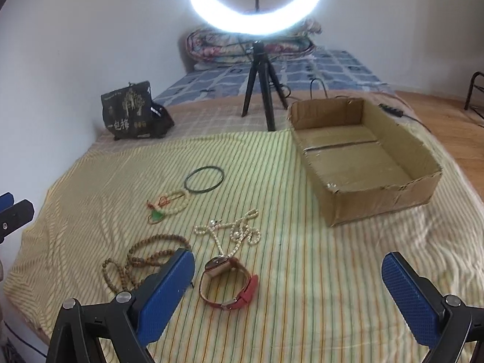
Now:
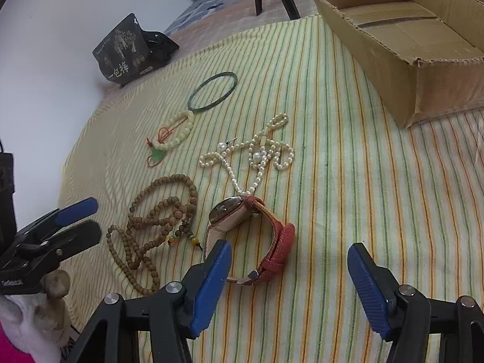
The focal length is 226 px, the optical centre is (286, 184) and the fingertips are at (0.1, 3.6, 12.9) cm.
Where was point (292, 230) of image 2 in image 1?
[257, 279]
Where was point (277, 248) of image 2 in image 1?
[248, 287]
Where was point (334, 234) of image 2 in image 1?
[281, 284]
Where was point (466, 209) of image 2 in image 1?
[365, 273]
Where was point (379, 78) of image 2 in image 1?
[318, 194]
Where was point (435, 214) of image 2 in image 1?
[343, 275]
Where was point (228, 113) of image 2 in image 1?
[217, 200]
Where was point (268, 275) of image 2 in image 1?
[240, 303]
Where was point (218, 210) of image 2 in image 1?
[213, 262]
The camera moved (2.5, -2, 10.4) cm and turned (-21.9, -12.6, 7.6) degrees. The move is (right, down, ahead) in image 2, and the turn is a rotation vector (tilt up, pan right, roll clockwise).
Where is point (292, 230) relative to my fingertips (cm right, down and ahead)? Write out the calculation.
Same point in image 1: (257, 279)
Lens distortion: too large to triangulate
Depth ≈ 13.8 cm
Right of the camera = (x - centre x) * depth / focal length = (292 - 286) * 13.8 / 226 = 0.4 cm
Down from the camera = (y - centre y) * depth / focal length = (230 - 184) * 13.8 / 226 = 2.8 cm
From the fingertips = (right, down, depth) - fingertips = (0.4, 2.8, 13.8) - (0.1, 3.6, 12.9) = (0.3, -0.8, 0.9) cm
Would closing now pinch that exact spot? maybe
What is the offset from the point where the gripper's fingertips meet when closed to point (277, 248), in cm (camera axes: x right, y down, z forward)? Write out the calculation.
Same point in image 1: (248, 287)
Lens distortion: too large to triangulate
Depth ≈ 12.8 cm
Right of the camera = (x - centre x) * depth / focal length = (277 - 286) * 12.8 / 226 = -0.5 cm
Down from the camera = (y - centre y) * depth / focal length = (248 - 184) * 12.8 / 226 = 3.6 cm
From the fingertips = (right, down, depth) - fingertips = (-0.5, 3.6, 12.8) - (0.1, 3.6, 12.9) = (-0.6, 0.0, -0.1) cm
Would closing now pinch that exact spot? yes
